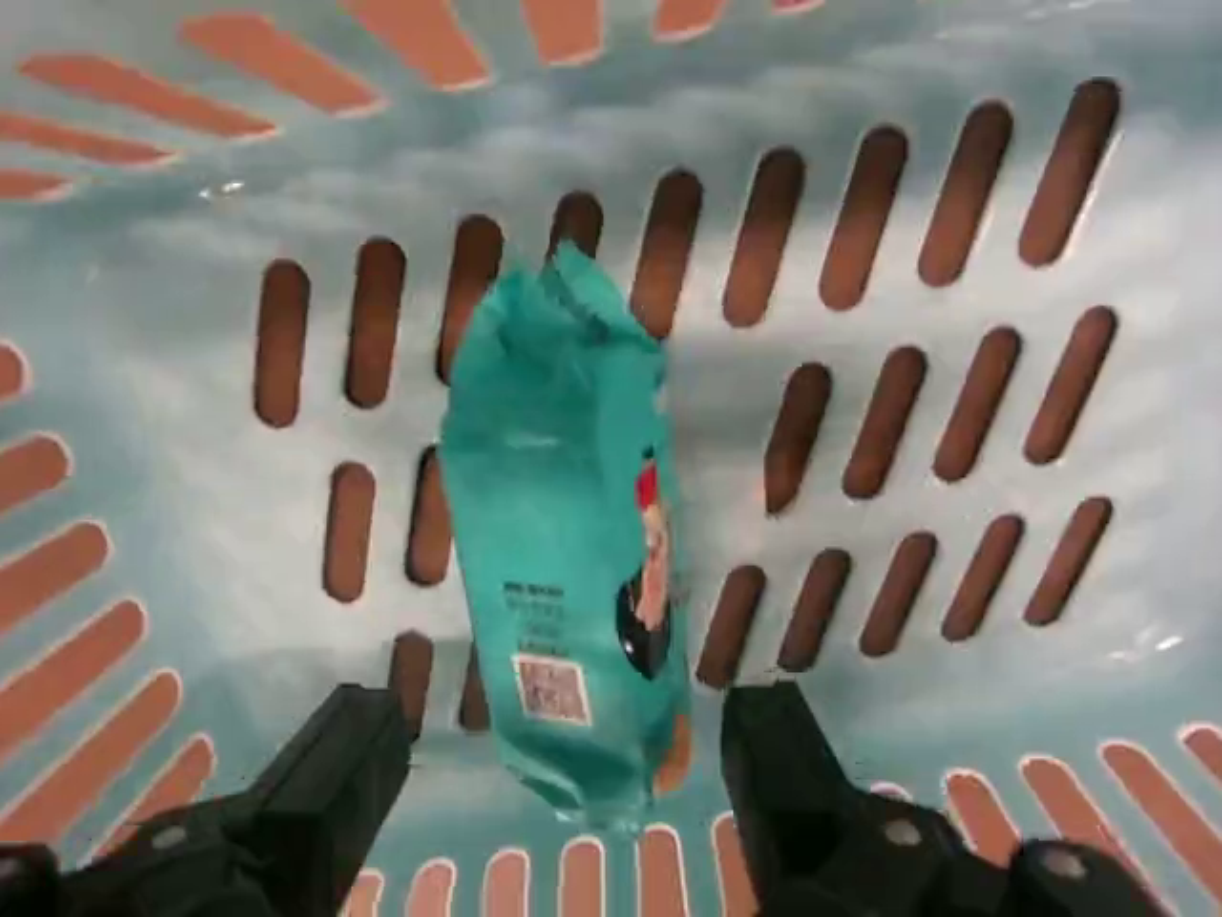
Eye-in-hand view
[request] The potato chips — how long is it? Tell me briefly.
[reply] That's around 11.3cm.
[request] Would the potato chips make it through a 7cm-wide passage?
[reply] Yes.
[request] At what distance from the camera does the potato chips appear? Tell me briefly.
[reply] Close to 13.4cm.
